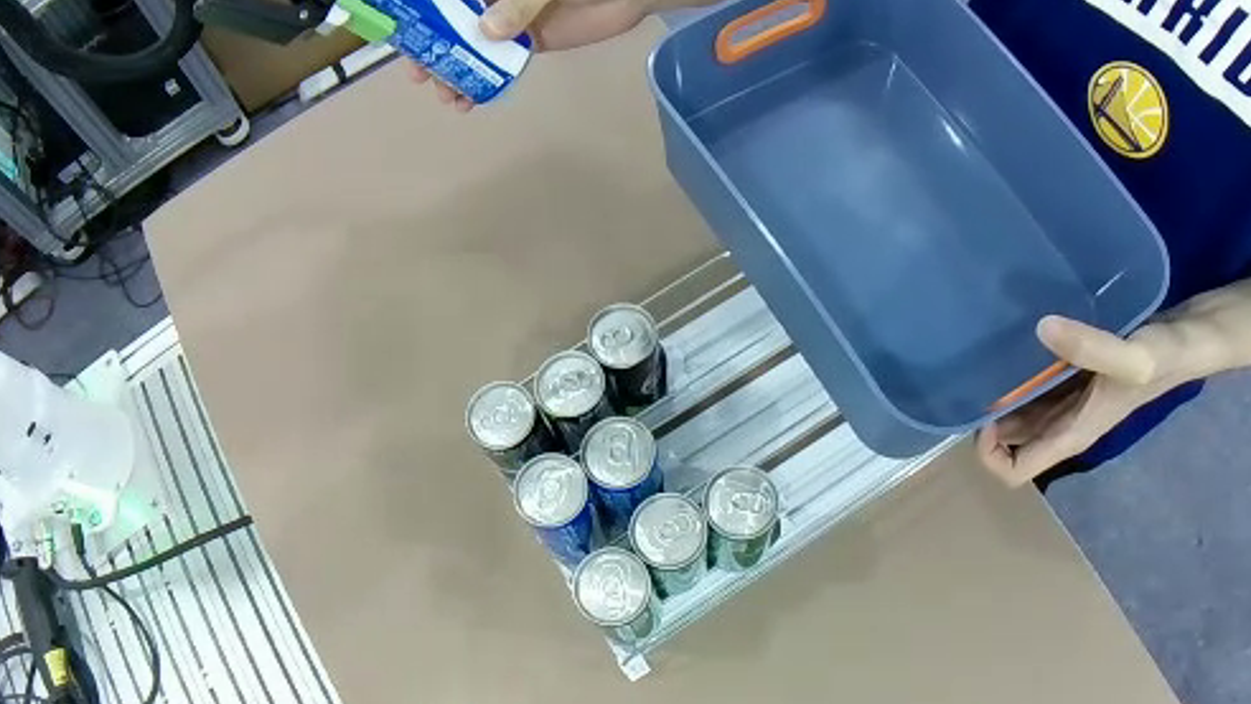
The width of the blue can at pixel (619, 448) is 4 cm.
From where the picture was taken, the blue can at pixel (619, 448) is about 62 cm away.
